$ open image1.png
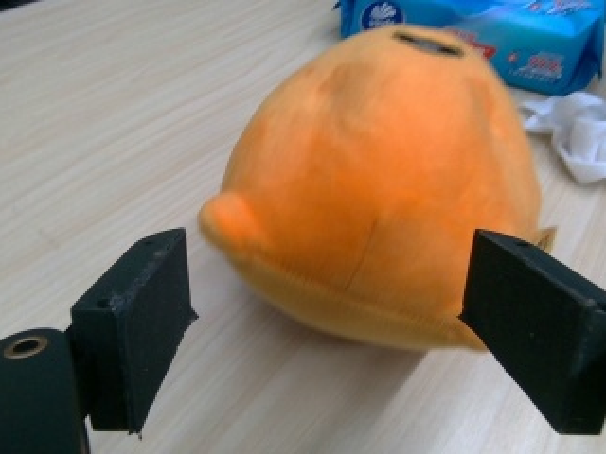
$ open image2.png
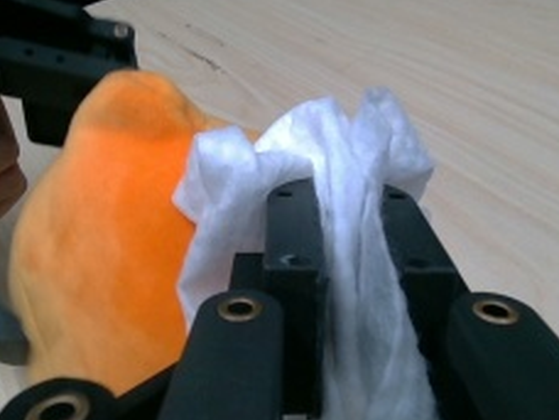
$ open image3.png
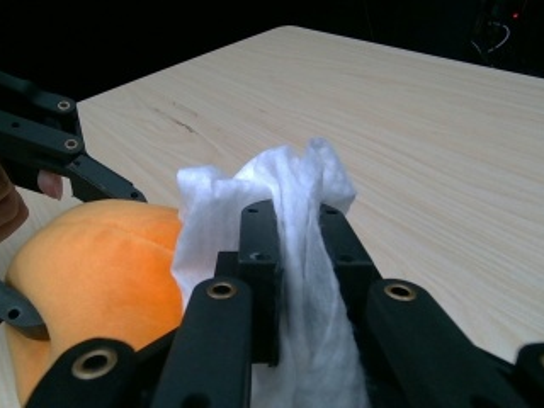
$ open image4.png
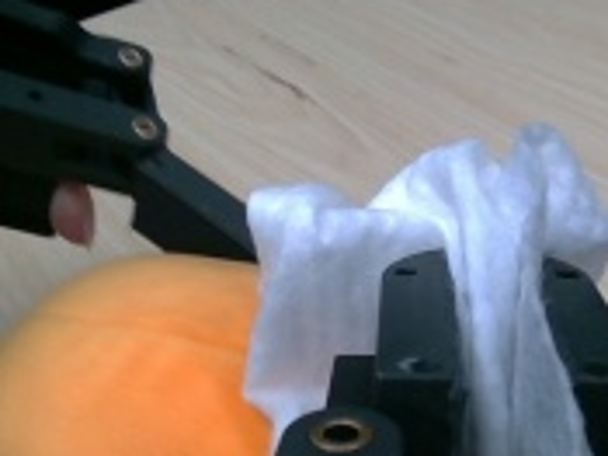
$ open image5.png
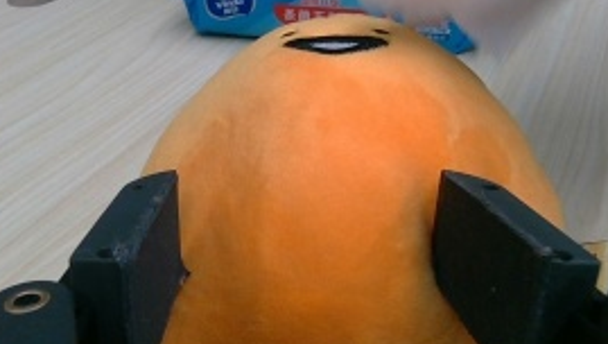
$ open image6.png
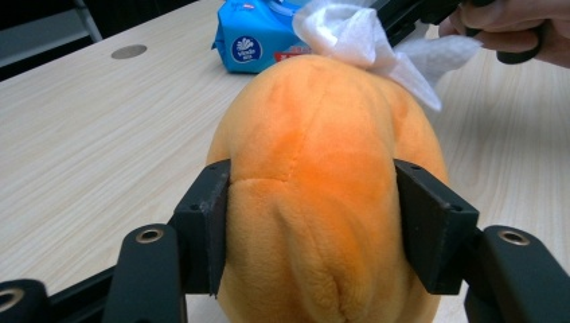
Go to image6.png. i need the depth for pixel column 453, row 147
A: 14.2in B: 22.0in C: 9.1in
C

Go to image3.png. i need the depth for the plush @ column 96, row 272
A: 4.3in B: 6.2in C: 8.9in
A

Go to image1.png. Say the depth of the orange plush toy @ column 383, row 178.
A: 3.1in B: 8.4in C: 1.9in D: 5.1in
D

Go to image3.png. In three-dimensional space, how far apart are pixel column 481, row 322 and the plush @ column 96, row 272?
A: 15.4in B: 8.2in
B

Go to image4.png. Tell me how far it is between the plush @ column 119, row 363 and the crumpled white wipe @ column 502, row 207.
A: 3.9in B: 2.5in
B

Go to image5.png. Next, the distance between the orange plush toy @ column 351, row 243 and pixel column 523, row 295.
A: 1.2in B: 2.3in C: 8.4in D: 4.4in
A

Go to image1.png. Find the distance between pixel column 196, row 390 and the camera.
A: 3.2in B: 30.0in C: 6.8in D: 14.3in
C

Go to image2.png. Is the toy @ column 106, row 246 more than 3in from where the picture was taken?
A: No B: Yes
B

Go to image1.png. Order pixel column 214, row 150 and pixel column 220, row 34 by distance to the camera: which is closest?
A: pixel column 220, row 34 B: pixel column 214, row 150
B

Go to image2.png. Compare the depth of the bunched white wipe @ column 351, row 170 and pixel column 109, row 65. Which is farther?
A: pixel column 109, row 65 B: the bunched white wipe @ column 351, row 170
A

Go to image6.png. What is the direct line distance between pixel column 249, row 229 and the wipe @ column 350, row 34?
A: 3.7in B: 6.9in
A

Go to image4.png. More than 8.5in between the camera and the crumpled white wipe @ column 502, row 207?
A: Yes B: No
B

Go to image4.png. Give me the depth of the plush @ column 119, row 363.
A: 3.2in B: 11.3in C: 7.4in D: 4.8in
D

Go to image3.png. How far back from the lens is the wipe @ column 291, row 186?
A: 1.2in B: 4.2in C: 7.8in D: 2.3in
B

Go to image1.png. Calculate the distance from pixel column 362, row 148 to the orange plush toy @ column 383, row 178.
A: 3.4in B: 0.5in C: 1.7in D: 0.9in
B

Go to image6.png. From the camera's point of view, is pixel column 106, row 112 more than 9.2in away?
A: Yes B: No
A

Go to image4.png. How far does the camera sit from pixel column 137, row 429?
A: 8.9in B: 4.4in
B

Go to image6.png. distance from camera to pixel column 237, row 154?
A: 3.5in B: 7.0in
A

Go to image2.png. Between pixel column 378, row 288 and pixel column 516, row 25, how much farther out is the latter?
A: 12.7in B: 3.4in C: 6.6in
A

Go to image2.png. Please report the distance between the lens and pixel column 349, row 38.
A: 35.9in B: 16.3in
B

